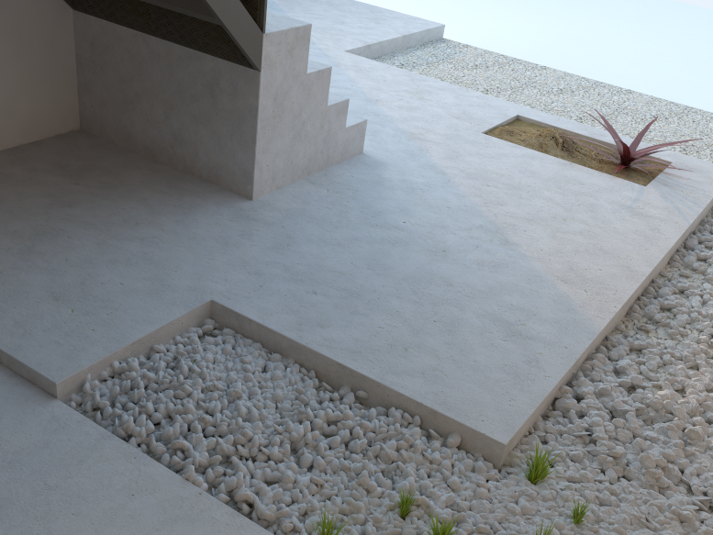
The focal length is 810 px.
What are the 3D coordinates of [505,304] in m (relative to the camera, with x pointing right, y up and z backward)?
(0.59, -0.15, -3.22)

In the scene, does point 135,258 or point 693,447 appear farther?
point 135,258

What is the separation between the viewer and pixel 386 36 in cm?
686

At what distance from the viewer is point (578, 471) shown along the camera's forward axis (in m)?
2.51

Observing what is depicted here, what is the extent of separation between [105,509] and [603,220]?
2888 millimetres

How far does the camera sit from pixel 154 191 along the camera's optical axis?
3.71m

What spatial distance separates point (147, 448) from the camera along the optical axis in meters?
2.36

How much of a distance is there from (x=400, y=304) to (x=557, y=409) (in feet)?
2.32

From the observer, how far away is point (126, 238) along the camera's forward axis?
3287 millimetres

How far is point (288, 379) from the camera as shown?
2726mm

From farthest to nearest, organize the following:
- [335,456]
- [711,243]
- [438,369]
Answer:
1. [711,243]
2. [438,369]
3. [335,456]

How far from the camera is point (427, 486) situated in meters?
2.35

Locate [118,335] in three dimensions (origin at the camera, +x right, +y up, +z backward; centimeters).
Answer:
(-80, -23, -268)

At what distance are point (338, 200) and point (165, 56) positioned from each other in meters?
1.00

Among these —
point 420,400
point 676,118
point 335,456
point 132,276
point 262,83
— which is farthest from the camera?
point 676,118

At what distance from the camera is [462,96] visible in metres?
5.64

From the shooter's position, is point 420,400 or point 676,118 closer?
point 420,400

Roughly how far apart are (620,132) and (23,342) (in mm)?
4472

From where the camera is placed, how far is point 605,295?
11.1 ft

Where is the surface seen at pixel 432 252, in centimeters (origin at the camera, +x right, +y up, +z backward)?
(33, 6, -353)

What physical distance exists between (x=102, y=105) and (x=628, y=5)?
12200 mm

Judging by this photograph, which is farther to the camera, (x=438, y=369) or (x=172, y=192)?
(x=172, y=192)

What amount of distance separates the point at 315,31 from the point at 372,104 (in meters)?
1.73
